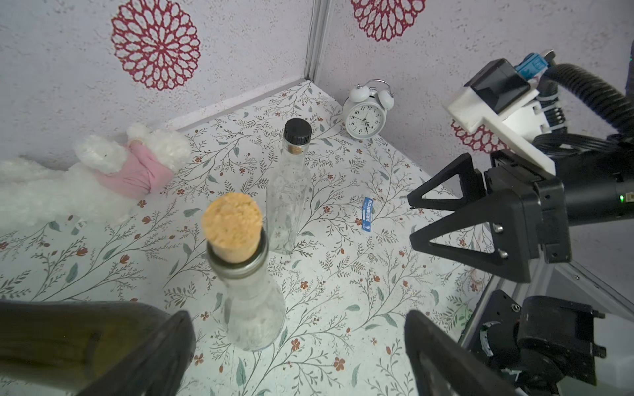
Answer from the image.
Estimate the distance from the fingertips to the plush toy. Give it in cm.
40.3
